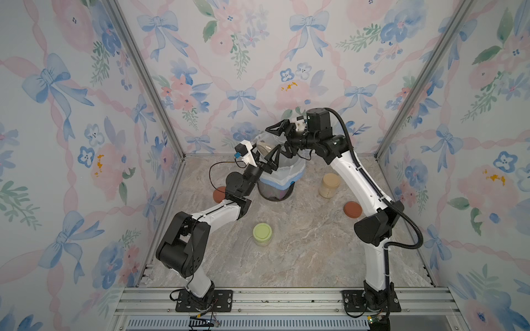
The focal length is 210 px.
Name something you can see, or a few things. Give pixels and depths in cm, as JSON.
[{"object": "black mesh trash bin", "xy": [270, 193], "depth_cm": 98.0}, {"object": "tan lid jar", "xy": [329, 185], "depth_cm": 96.0}, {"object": "green lid jar", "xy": [262, 233], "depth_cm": 85.8}]
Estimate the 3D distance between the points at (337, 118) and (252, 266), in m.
0.644
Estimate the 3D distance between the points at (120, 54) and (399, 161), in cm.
132.9
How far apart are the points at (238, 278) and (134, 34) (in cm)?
101.8
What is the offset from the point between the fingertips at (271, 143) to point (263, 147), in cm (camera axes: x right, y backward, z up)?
-2.8, 3.4, -2.0
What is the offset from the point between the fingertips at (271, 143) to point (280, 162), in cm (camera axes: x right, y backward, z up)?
3.0, 2.6, -7.1
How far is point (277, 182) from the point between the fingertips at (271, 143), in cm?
18.1
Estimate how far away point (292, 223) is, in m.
0.963
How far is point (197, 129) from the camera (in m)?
1.136
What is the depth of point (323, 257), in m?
0.865
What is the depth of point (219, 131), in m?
1.139
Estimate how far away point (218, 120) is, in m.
1.088
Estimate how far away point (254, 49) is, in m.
0.834
